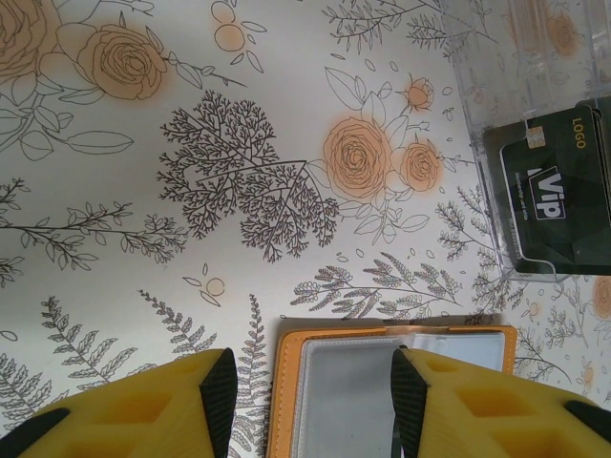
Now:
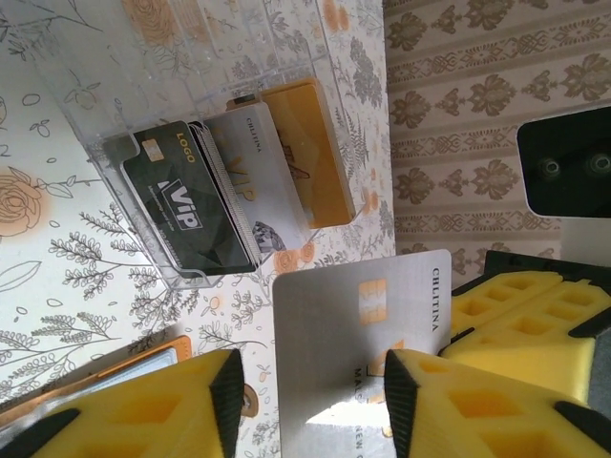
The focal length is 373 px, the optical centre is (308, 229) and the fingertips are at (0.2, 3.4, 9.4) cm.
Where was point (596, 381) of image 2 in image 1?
out of view
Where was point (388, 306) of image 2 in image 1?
out of view
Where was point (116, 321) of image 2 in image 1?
[462, 289]
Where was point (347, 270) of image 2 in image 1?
out of view
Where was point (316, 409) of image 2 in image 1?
out of view
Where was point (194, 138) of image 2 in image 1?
[593, 124]
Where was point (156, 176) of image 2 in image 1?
[528, 163]
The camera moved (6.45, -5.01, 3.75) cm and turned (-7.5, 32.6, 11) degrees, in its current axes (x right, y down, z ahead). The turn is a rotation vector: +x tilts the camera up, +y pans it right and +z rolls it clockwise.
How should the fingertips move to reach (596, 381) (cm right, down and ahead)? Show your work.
Same point in image 1: out of view, so can't triangulate
Depth by eye ~ 9.6 cm
Right of the camera = (x - centre x) * depth / focal length = (596 - 308) * 9.6 / 373 = 7.4 cm
Down from the camera = (y - centre y) * depth / focal length = (381 - 229) * 9.6 / 373 = 3.9 cm
Offset = (right, down, depth) - fingertips = (7.4, 3.9, 9.6) - (0.2, 3.4, 9.4) = (7.2, 0.5, 0.2) cm
Between the fingers? no
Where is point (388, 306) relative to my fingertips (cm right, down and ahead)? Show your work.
Same point in image 1: out of view, so can't triangulate
Depth by eye ~ 9.3 cm
Right of the camera = (x - centre x) * depth / focal length = (388 - 308) * 9.3 / 373 = 2.0 cm
Down from the camera = (y - centre y) * depth / focal length = (306 - 229) * 9.3 / 373 = 1.9 cm
Offset = (right, down, depth) - fingertips = (2.0, 1.9, 9.3) - (0.2, 3.4, 9.4) = (1.8, -1.5, -0.1) cm
Between the fingers? maybe
